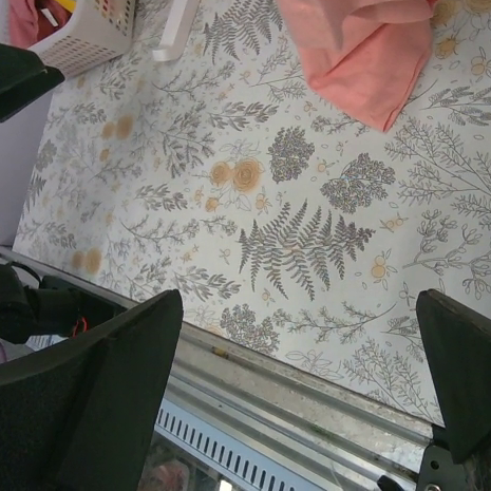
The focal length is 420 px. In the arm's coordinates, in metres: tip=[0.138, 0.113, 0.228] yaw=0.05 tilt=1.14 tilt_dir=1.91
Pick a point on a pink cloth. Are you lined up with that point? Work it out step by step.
Pink cloth: at (362, 36)
Where the gripper would land if lowered vertically: (446, 307)
Error right in the picture ~ -0.059 m
Error up in the picture ~ 0.264 m
Picture right, in the arm's axes = (cos(yaw), sin(yaw)) = (cos(0.05), sin(0.05)) = (0.999, 0.050)
Picture up, in the arm's axes = (-sin(yaw), cos(yaw)) = (-0.050, 0.999)
Move = error right * picture right + error up * picture up = -0.059 * (0.999, 0.050) + 0.264 * (-0.050, 0.999) = (-0.072, 0.261) m
New position = tip + move = (0.138, 0.113) + (-0.072, 0.261) = (0.066, 0.374) m
Length of the move = sqrt((-0.072)**2 + 0.261**2) = 0.271 m
Lined up (within 0.02 m)? 0.271 >= 0.02, so no
